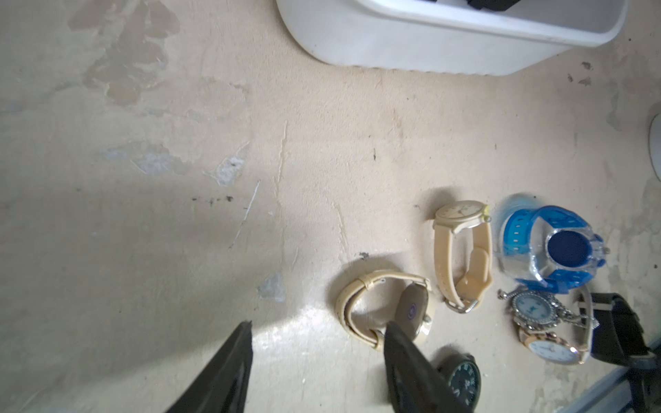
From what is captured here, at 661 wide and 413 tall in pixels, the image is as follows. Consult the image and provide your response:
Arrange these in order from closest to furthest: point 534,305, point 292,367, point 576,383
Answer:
point 292,367 → point 534,305 → point 576,383

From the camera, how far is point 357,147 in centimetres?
15.7

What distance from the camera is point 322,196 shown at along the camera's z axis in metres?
0.15

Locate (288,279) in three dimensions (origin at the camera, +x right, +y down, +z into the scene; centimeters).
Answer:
(-1.8, 4.4, 13.8)

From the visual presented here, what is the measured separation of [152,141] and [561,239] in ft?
1.03

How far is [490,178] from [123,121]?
257mm

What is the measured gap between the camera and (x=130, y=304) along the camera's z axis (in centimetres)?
11.4

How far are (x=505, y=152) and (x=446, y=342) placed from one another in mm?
158

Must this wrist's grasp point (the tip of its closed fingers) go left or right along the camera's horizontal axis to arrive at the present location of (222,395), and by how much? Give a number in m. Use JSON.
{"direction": "left", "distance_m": 0.026}

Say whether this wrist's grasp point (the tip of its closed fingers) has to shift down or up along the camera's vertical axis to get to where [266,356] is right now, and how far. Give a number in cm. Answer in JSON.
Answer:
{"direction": "down", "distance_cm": 3.3}

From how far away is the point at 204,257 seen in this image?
0.12 m

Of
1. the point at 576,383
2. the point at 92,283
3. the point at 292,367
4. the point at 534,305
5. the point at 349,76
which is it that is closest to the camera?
the point at 92,283

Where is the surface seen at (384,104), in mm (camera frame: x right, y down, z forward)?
(47, -64, 165)

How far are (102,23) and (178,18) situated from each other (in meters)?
0.04

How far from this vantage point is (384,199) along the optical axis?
6.37 inches

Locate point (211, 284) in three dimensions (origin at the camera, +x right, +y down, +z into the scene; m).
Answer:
(-0.058, 0.042, 0.125)

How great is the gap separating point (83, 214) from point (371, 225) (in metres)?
0.15

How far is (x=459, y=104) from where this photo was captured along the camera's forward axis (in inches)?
7.39

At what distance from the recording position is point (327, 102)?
0.496 feet

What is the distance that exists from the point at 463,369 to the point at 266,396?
0.444ft

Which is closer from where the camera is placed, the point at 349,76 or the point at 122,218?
the point at 122,218

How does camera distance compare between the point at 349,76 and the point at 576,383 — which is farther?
the point at 576,383

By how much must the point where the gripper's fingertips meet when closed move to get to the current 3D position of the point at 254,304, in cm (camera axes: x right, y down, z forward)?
(-3.7, 0.5, 3.6)

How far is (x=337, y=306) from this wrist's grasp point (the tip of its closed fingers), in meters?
0.05

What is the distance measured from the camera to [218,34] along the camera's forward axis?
0.435 feet

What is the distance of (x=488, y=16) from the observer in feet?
0.35

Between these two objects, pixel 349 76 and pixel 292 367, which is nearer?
pixel 292 367
